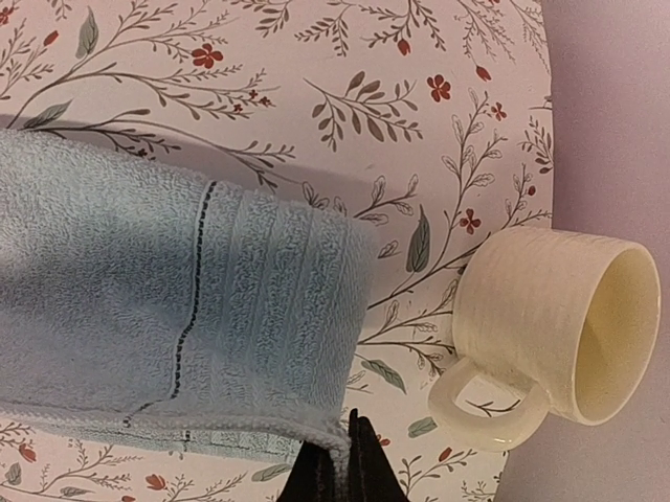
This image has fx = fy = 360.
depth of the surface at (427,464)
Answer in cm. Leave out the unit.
19.7
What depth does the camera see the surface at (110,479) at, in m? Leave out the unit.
0.141
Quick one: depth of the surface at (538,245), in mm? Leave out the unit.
158
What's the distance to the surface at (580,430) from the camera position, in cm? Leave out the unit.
20.0
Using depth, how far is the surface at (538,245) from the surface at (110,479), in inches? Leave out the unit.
10.2
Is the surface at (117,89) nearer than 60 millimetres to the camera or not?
No
